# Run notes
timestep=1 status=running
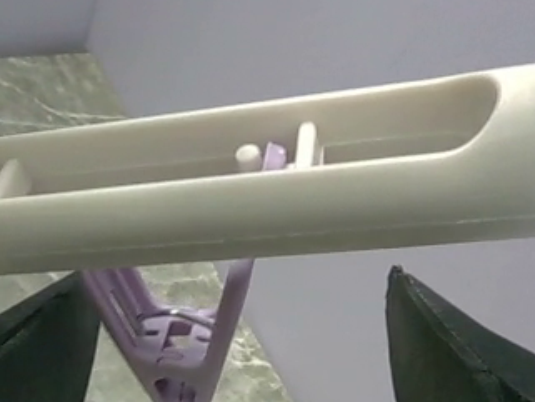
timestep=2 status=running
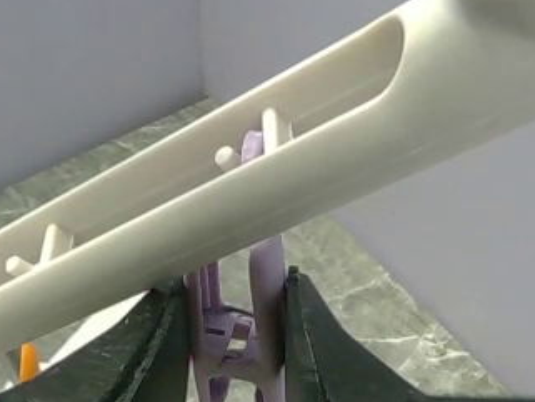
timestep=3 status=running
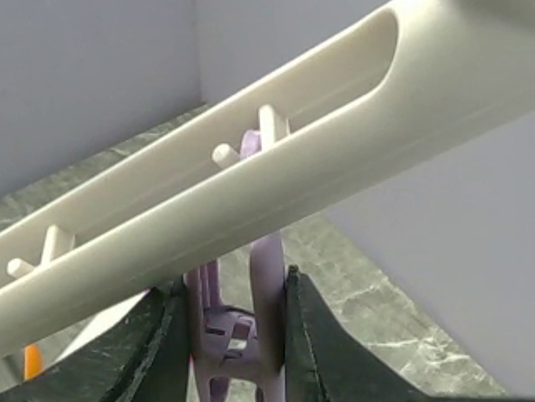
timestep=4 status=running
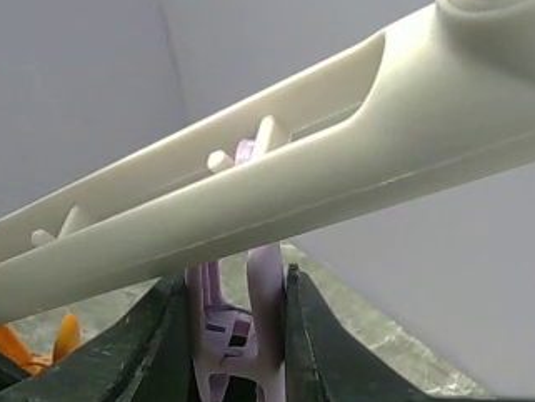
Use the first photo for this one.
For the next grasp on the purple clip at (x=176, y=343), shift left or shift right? My answer: left.
